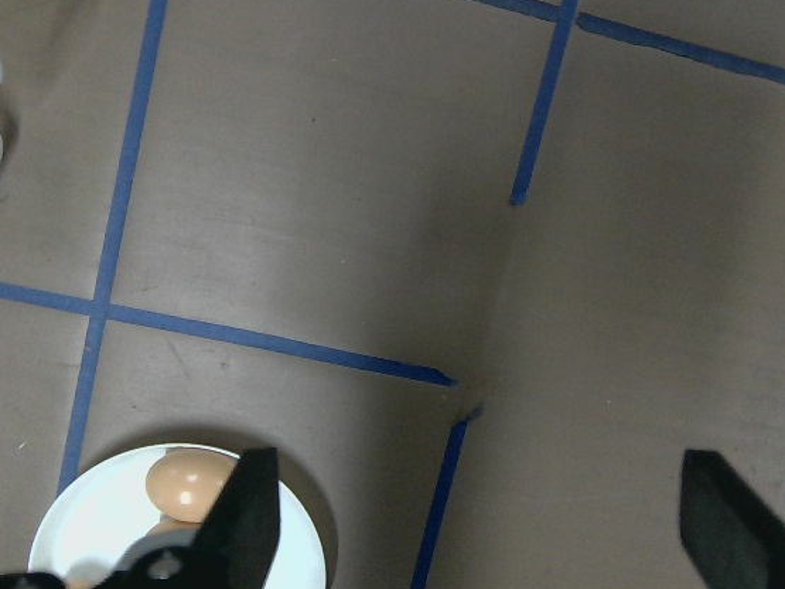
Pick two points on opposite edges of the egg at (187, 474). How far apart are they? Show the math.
Actual span ≈ 4.3 cm
Edge pixels: (165, 515), (201, 451)
Span in pixels = sqrt((201 - 165)^2 + (515 - 451)^2) = 73 px
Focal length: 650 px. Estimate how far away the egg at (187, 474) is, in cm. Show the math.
Distance from the camera = focal length * actual span / span in pixels = 650 * 4.3 / 73 = 38.3 cm
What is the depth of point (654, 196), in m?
0.419
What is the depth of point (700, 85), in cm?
41.3
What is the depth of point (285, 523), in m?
0.418
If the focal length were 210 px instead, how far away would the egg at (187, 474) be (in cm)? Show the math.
Distance from the camera = focal length * actual span / span in pixels = 210 * 4.3 / 73 = 12.4 cm
